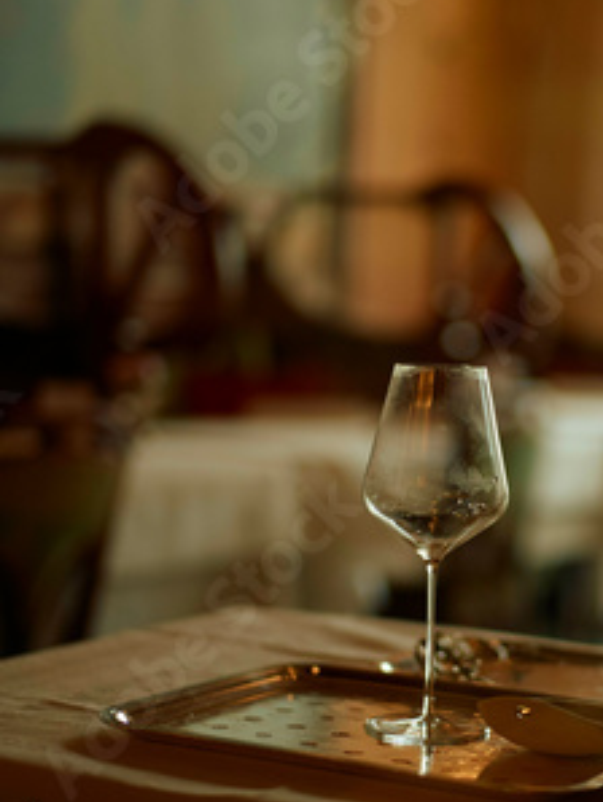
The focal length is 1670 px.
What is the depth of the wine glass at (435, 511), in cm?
105.3
